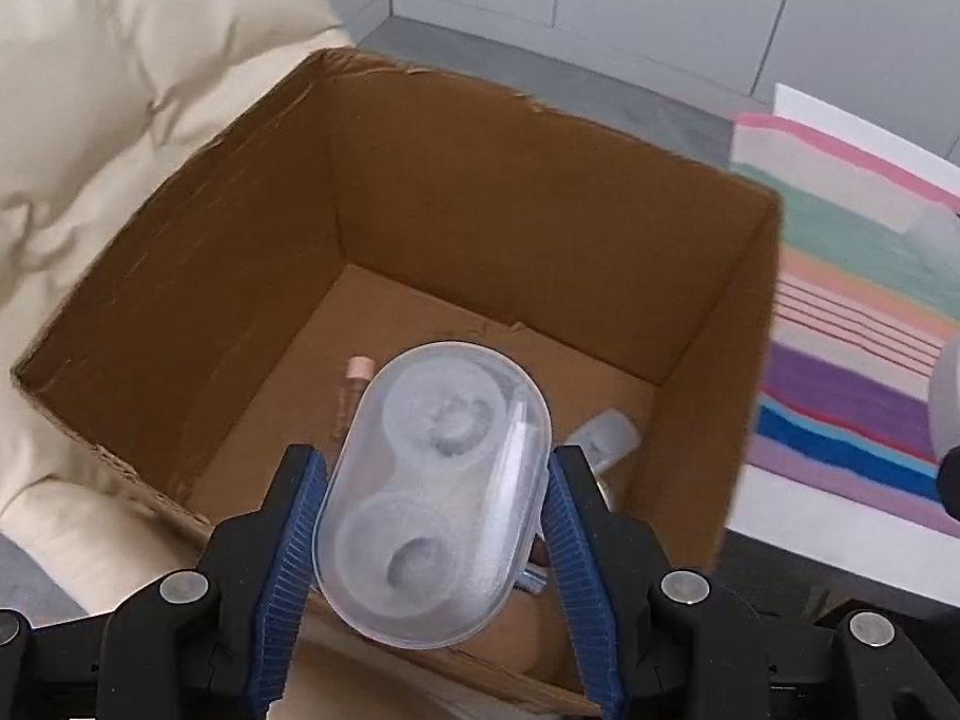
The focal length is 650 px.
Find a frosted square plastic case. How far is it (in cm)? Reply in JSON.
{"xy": [429, 518], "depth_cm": 10.9}
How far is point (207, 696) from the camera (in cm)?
6.5
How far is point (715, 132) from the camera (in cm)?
128.8
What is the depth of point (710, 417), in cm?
31.0
